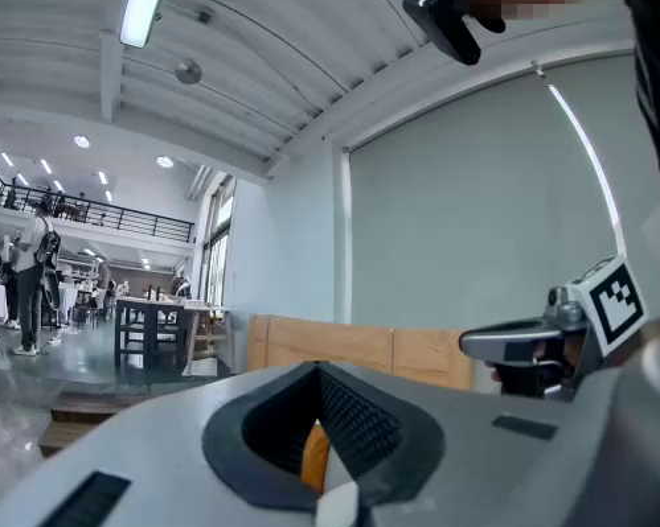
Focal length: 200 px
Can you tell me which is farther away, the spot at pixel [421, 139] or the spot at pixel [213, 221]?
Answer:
the spot at pixel [213, 221]
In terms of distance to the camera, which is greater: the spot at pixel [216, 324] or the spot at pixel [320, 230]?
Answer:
the spot at pixel [216, 324]
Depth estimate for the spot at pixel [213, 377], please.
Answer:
179 cm
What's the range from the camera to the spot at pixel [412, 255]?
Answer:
125 cm
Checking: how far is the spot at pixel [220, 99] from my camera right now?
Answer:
136 cm
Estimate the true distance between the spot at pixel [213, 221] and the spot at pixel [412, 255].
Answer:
544 cm
